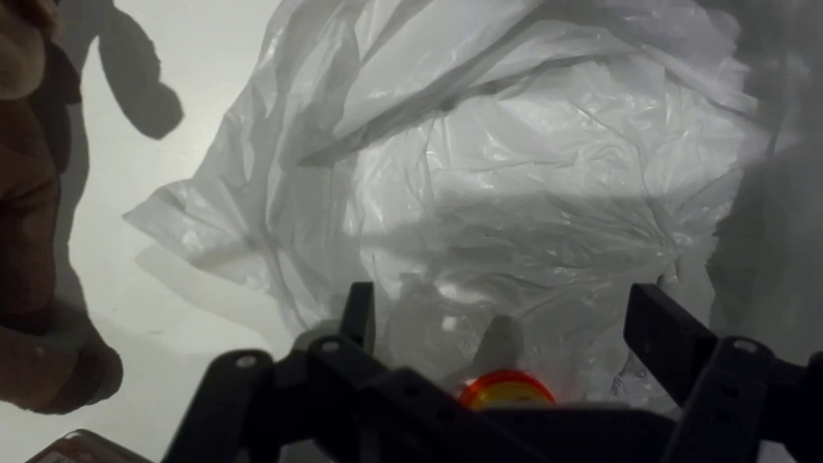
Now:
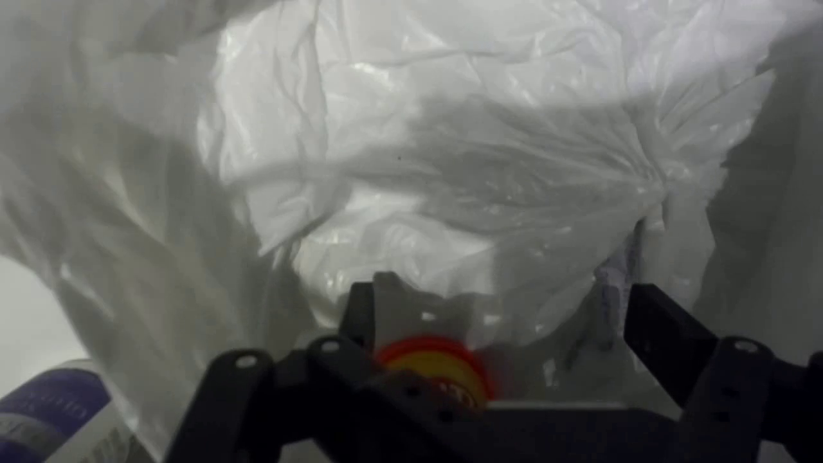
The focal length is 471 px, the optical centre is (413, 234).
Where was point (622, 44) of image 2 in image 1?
[637, 154]
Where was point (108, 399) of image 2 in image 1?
hidden
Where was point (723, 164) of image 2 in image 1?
[714, 234]
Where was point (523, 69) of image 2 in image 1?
[571, 172]
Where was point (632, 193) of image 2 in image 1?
[653, 256]
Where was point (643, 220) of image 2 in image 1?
[662, 275]
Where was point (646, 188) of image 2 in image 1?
[663, 252]
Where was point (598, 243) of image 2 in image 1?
hidden
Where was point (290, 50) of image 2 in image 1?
[412, 162]
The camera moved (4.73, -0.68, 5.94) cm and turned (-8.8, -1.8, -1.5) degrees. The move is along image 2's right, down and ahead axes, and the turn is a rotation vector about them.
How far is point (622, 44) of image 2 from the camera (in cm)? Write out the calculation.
In image 1: (637, 154)
Lens distortion: small
Corrected for the turn = (637, 154) rotated by (8.8, 1.8, 1.5) degrees = (668, 82)
Disparity in x = 668 - 622 = 46 px
Pixels from centre = 668 - 413 = 255 px
Depth = (focal length * move right - pixels from centre * move ahead) / disparity = (471 * 4.73 - 255 * 5.94) / 46 = (2227.83 - 1514.7) / 46 = 713.13 / 46 = 15.5 cm
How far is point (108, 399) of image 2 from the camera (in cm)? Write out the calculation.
In image 1: hidden, so can't triangulate
Estimated depth ≈ 16.6 cm
